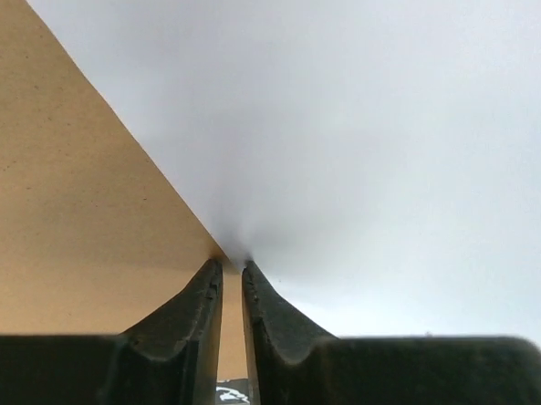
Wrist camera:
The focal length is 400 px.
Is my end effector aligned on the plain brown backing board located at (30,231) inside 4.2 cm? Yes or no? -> No
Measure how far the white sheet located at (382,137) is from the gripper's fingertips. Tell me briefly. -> Measured from the fingertips, the white sheet located at (382,137) is 7.3 cm away.
